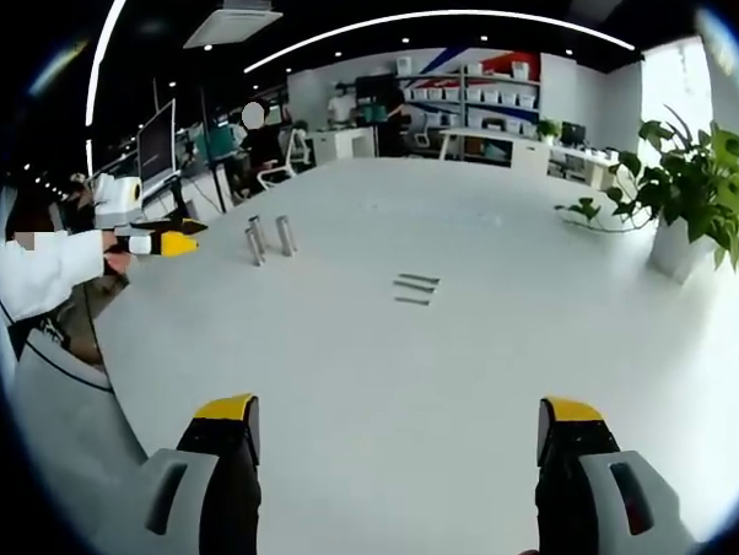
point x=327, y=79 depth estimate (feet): 15
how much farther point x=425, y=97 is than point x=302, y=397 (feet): 14
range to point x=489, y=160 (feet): 14
